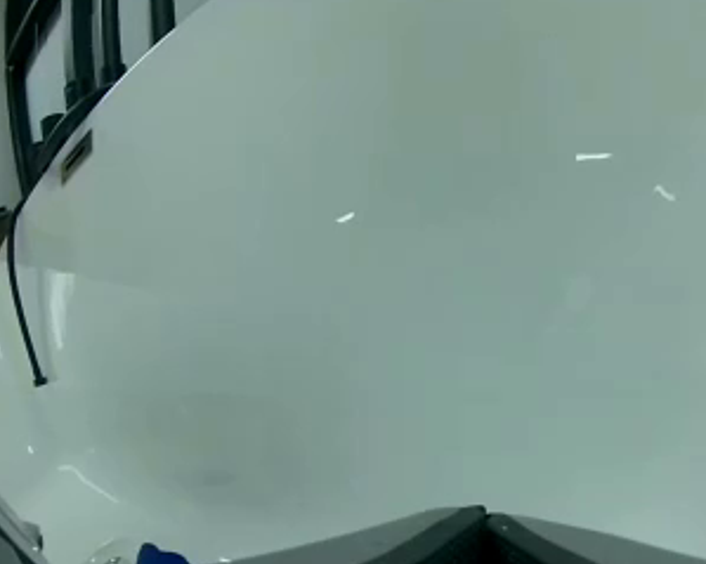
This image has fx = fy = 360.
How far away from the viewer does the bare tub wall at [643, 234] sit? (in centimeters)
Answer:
Depth: 12.4 centimeters.
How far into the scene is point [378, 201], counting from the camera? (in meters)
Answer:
About 0.195 meters.
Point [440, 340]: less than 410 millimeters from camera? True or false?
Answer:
true
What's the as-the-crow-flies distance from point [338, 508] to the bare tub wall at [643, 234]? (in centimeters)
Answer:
26.9 centimeters
